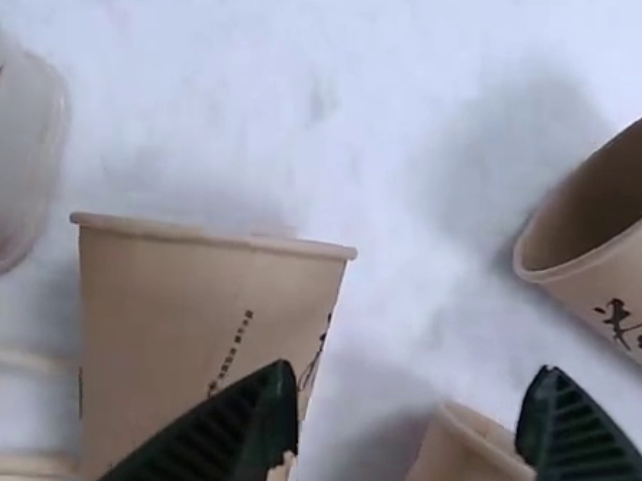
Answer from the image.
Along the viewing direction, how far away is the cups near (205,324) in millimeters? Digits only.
143

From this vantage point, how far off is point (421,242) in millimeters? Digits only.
217

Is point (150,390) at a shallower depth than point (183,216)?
Yes.

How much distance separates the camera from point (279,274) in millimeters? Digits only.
146

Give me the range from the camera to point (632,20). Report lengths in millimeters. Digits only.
231

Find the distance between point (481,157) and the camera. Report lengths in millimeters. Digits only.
222

